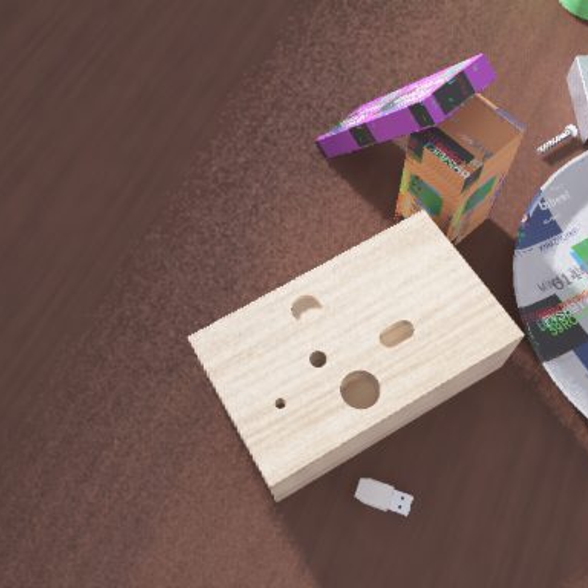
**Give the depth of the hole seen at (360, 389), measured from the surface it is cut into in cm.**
~2cm

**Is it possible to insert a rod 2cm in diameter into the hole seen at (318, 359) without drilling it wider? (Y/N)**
N

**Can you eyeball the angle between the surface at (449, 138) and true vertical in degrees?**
~90°

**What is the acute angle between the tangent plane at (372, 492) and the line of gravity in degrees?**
~89°

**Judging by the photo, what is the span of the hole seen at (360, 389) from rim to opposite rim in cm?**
~2cm

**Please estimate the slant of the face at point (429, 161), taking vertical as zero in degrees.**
~1°

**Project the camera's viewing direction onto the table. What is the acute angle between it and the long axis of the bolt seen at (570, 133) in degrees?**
~62°

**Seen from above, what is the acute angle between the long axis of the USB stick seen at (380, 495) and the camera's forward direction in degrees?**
~65°

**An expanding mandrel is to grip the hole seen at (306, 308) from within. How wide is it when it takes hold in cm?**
~2cm

